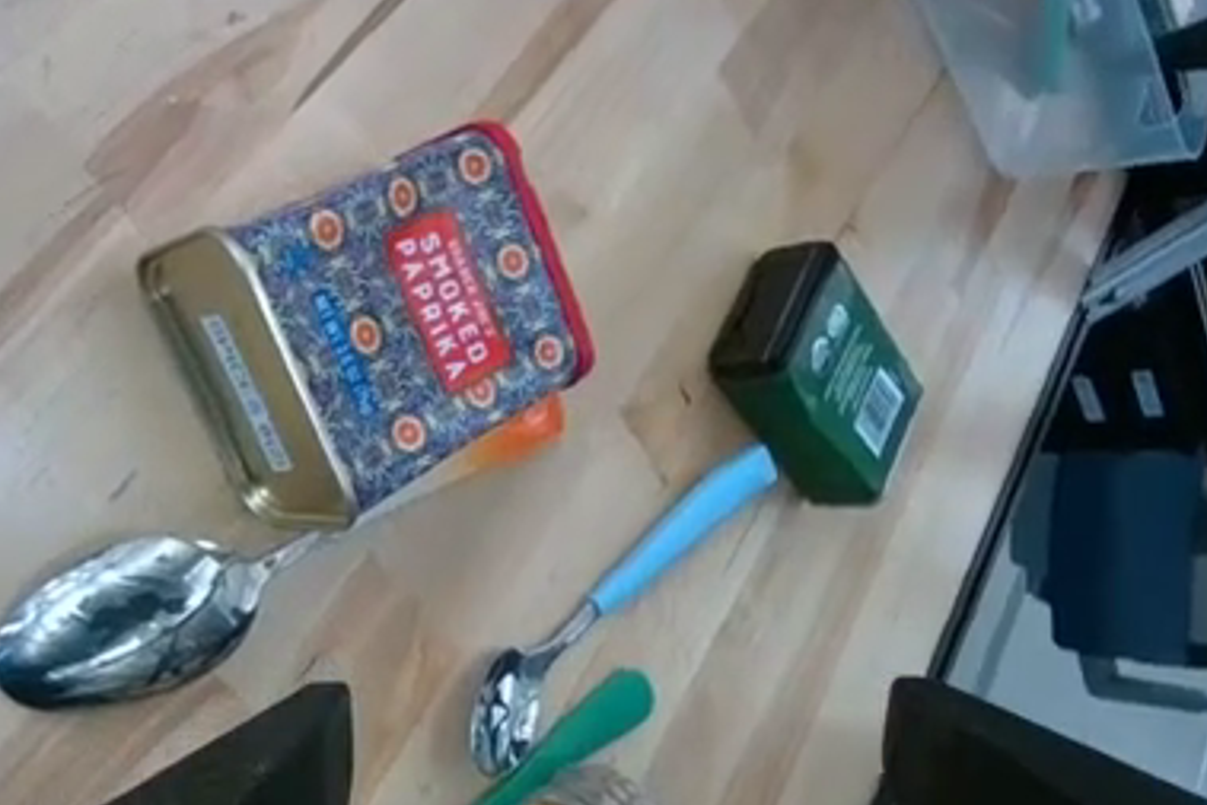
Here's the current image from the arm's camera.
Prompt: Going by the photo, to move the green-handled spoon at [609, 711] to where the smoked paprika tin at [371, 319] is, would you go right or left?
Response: Left.

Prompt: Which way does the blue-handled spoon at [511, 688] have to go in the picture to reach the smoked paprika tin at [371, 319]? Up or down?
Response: Up.

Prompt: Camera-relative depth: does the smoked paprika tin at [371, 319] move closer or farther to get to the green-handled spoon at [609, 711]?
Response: Farther.

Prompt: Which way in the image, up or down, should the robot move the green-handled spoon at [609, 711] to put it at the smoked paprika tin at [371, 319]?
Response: Up.

